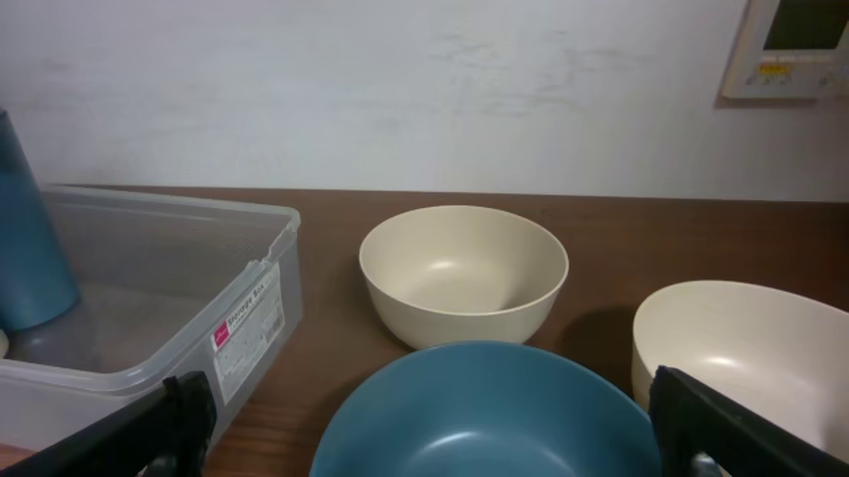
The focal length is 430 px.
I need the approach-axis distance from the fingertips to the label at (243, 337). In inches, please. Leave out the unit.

5.7

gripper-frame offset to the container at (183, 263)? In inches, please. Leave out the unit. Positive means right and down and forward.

[-8.3, 4.2, 10.3]

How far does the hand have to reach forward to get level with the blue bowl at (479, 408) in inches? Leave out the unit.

4.9

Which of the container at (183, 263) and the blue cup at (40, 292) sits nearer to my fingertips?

container

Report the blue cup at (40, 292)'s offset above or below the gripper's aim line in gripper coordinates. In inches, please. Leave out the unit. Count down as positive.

4.8

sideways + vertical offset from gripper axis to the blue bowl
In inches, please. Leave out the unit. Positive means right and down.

[1.4, 5.3]

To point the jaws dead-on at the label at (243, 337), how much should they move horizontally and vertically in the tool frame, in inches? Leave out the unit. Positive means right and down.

[-4.4, 3.8]

